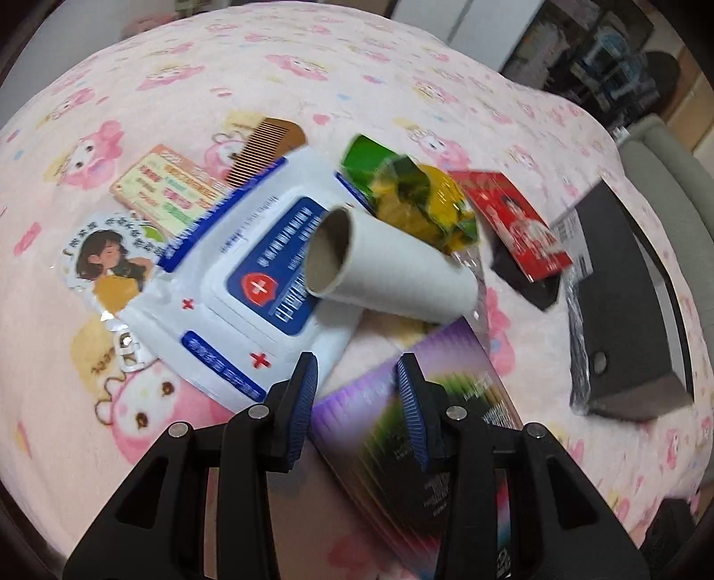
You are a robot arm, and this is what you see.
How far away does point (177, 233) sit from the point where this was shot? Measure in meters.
It's 0.133 meters away.

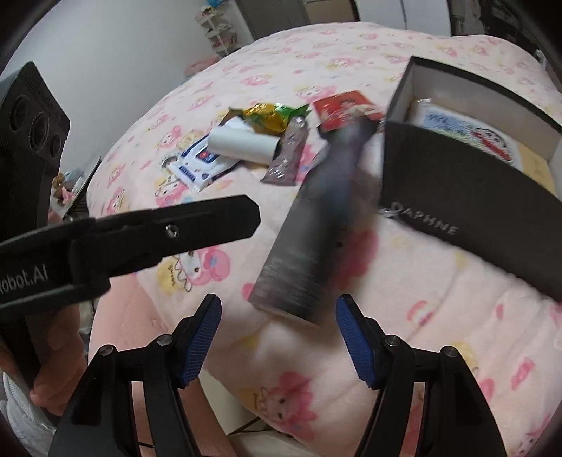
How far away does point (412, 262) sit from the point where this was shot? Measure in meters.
It's 0.167 meters away.

